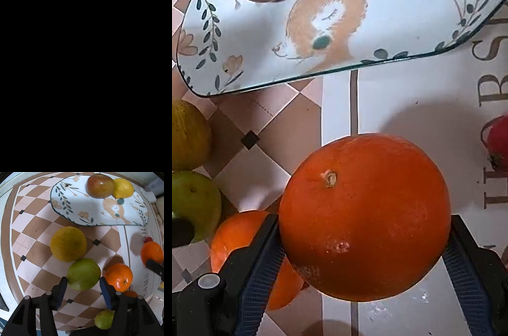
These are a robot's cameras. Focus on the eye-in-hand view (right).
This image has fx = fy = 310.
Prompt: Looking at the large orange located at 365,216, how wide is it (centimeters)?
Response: 5.6

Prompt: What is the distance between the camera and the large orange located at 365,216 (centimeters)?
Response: 8.7

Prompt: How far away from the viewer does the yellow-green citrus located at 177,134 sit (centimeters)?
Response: 19.1

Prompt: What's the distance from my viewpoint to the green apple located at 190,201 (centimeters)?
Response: 18.4

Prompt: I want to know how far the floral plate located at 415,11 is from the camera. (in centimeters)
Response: 17.4

